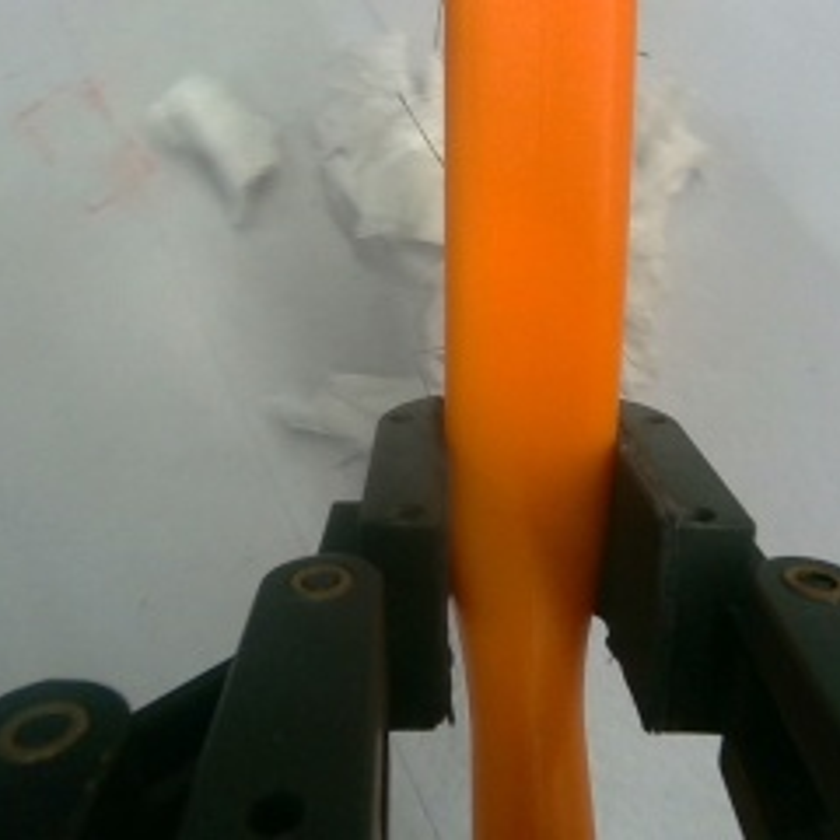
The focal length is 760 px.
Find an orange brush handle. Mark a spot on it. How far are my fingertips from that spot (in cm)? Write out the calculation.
Where the fingertips would meet: pixel (513, 477), depth: about 11.2 cm
Orange brush handle: pixel (540, 96), depth: about 8.3 cm
Forward = object depth - fingertip depth = 8.3 - 11.2 = -2.9 cm
Right of the fingertips: about 0.1 cm
Down from the fingertips: about -4.4 cm
Total distance = sqrt(forward^2 + right^2 + down^2) = sqrt((-2.9)^2 + 0.1^2 + (-4.4)^2) = 5.3 cm
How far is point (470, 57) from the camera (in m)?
0.08
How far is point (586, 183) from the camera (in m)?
0.09
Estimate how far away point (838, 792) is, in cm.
5.3
